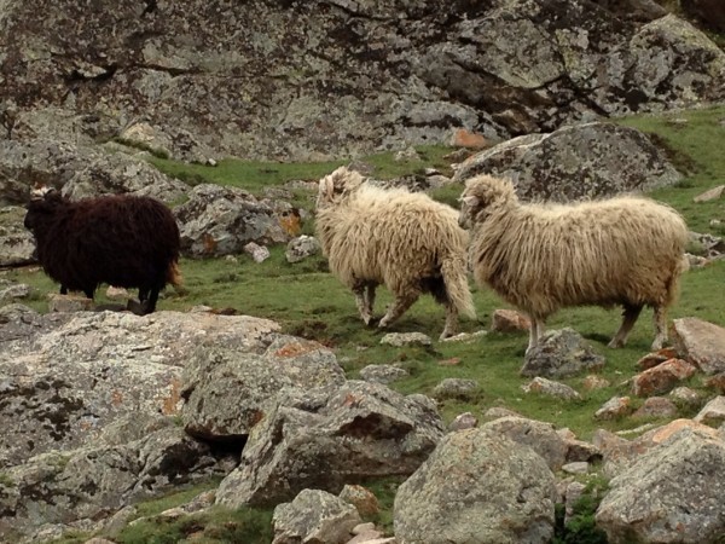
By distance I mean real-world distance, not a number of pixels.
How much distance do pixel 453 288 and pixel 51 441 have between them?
696cm

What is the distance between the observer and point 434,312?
2248 cm

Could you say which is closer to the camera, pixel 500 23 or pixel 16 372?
pixel 16 372

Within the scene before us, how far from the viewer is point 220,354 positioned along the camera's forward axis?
14250 millimetres

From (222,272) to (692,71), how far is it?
1968cm

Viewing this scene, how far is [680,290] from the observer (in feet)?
68.5

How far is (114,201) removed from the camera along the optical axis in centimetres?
2366

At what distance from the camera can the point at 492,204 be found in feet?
61.9

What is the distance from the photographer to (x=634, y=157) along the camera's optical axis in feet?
104

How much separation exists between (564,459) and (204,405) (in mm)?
3927

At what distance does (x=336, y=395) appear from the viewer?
12484mm

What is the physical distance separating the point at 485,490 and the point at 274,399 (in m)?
4.03

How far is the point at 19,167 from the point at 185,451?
21002 millimetres

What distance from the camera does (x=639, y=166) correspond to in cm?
3161

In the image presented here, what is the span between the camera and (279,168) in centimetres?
3781

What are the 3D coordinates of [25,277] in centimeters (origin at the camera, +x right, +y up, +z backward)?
(-686, -11, -2783)

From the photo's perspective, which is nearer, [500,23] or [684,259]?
[684,259]

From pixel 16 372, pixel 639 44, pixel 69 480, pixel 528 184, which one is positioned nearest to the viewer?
pixel 69 480

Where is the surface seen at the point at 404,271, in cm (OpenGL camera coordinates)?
(63, 1, -2069)

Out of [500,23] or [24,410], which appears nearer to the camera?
[24,410]

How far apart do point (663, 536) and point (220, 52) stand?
35.3m

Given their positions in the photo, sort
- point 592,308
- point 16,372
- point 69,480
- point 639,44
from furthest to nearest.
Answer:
point 639,44 > point 592,308 > point 16,372 > point 69,480

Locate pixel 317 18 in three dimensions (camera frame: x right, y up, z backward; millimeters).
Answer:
(-1444, 8066, -43500)
